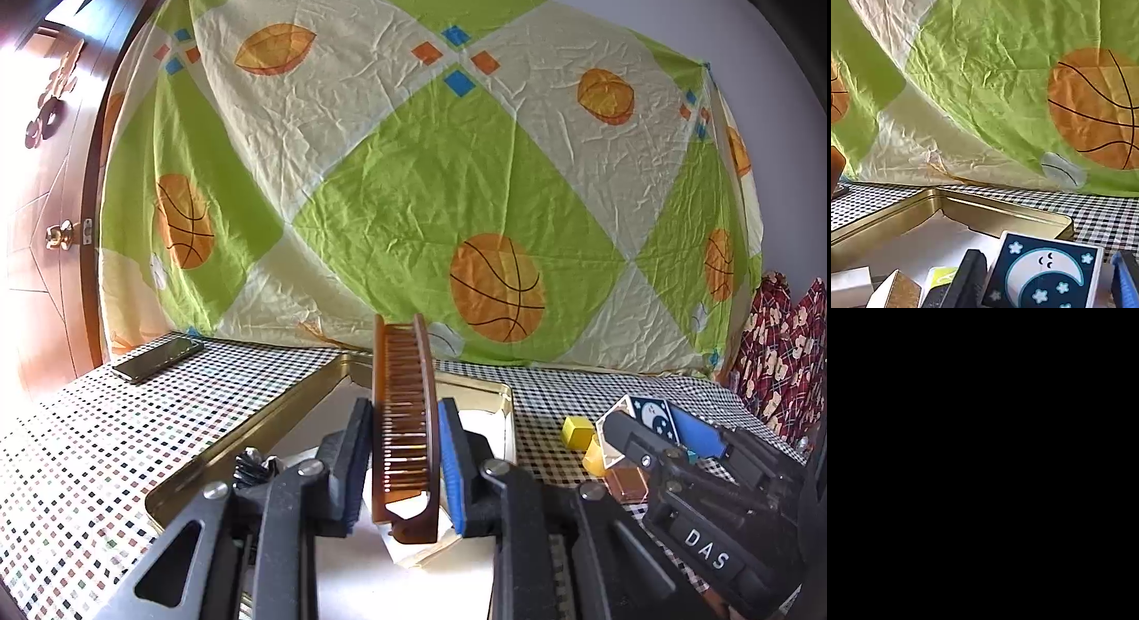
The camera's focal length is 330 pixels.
proximity winner point (1062,137) vs the moon block at (1043,286): The moon block at (1043,286)
deeper object, point (874,122) vs point (1117,133): Point (874,122)
distance between the moon block at (1043,286) and point (978,255): 2.4 cm
line length point (1068,287) to point (874,122): 52.5 cm
